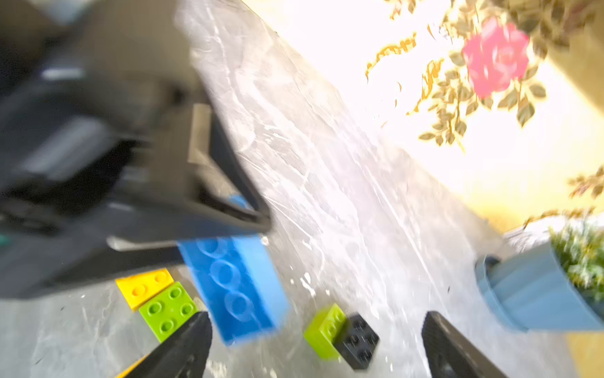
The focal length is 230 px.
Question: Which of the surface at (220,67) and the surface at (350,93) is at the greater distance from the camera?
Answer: That's the surface at (350,93).

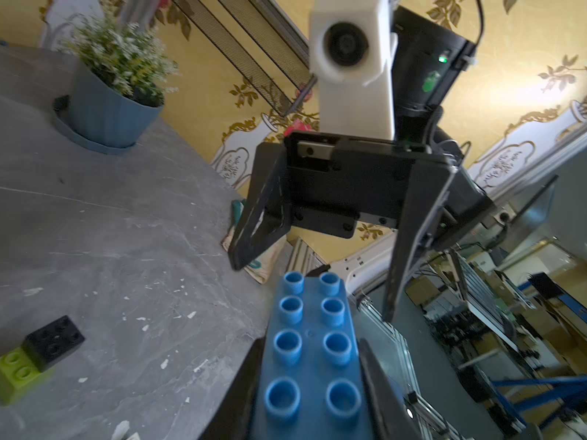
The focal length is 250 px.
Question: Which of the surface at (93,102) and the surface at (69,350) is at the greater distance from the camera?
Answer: That's the surface at (93,102).

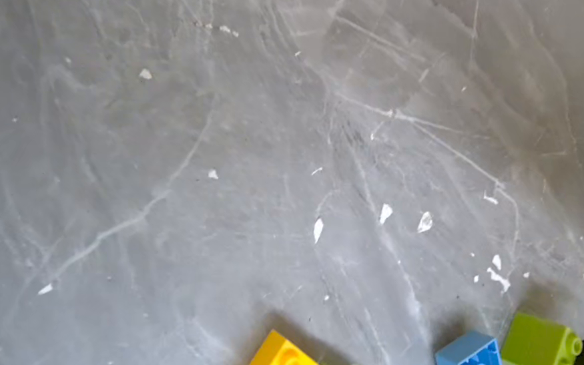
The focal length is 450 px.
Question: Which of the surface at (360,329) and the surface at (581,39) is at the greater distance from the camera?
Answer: That's the surface at (581,39).

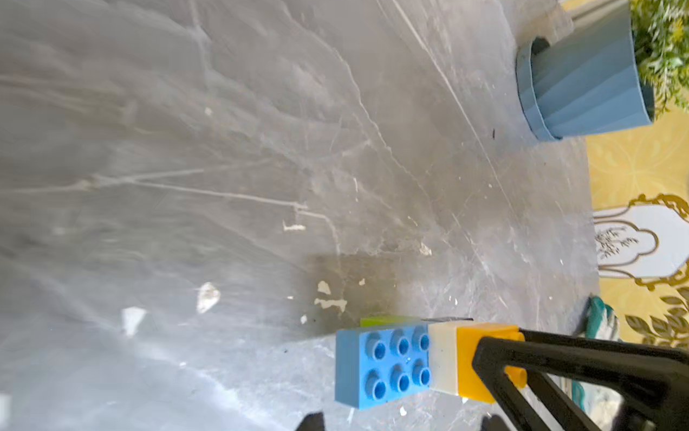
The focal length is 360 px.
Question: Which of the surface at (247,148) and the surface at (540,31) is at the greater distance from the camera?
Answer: That's the surface at (540,31).

